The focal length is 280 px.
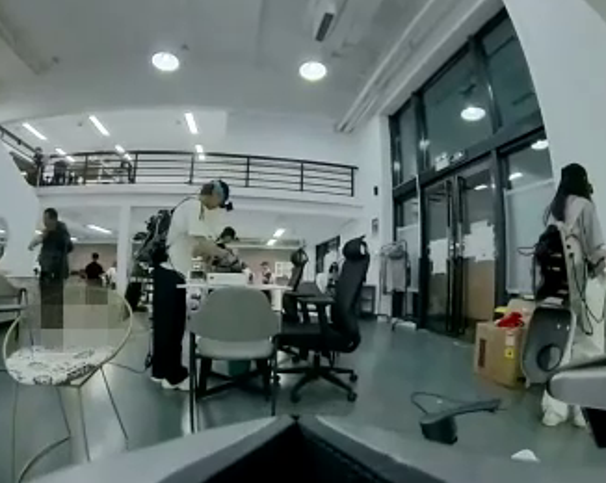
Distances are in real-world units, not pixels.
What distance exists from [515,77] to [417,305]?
3.858 metres

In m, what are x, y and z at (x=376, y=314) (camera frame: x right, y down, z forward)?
(1.457, 1.428, 5.296)

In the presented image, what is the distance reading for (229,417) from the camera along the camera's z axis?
4.525ft

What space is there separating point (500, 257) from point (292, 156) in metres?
4.783

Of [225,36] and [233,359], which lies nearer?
[233,359]

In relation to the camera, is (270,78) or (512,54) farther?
(270,78)

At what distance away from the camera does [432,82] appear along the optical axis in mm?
4743

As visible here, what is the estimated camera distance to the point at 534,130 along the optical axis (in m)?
2.749

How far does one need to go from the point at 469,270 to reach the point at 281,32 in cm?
537.8

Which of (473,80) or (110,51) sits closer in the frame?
(473,80)

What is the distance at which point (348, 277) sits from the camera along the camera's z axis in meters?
2.030

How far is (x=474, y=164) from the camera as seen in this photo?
3.740 metres

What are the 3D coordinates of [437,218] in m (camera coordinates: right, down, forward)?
(2.274, -0.433, 4.536)

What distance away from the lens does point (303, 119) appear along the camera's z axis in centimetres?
647.1

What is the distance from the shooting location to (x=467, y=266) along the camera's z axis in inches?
149.77

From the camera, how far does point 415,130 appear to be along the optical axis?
5.116 m

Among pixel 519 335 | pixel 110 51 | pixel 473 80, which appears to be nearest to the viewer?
pixel 519 335

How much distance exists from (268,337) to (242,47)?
5.936 m

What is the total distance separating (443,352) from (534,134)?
2.874m

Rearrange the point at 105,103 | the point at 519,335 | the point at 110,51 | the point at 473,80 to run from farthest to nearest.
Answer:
the point at 105,103 > the point at 110,51 > the point at 473,80 > the point at 519,335

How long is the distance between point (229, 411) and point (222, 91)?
20.955ft

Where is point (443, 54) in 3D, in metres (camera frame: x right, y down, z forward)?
(2.338, -3.221, 4.139)

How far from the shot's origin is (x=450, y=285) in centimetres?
398.3
